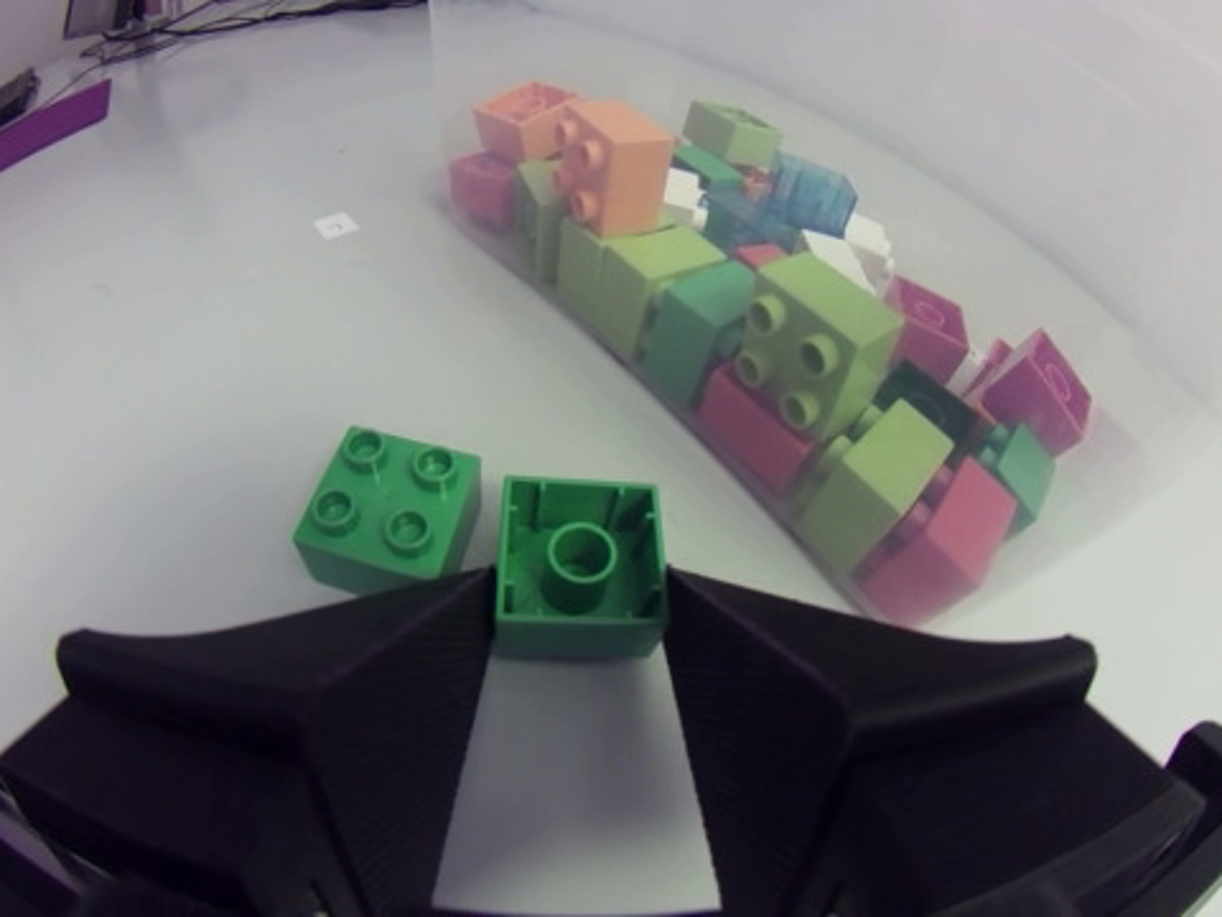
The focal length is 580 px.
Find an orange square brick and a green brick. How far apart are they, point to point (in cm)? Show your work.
Orange square brick: at (617, 143), depth ≈ 12.7 cm
Green brick: at (584, 610), depth ≈ 10.8 cm
Gap in the image plane ≈ 10.4 cm
Depth gap = 12.7 - 10.8 = 1.9 cm
Straight-line distance = √(gap in the image plane² + depth gap²) = √(10.4² + 1.9²) = 10.6 cm
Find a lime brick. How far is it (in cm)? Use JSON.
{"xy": [871, 475], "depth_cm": 11.1}
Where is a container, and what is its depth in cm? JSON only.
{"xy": [996, 100], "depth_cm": 5.5}
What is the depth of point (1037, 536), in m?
0.081
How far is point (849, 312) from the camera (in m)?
0.099
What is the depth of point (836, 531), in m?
0.127
